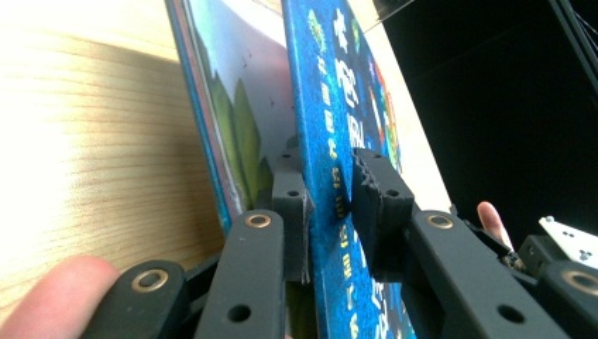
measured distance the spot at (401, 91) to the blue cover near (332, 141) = 538 millimetres
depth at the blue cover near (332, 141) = 111 millimetres
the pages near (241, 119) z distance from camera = 108 millimetres
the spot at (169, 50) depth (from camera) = 169 millimetres
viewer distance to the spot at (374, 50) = 536 millimetres
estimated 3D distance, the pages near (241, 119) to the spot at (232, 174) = 23 millimetres
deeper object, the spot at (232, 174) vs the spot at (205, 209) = the spot at (205, 209)
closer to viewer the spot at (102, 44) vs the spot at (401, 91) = the spot at (102, 44)
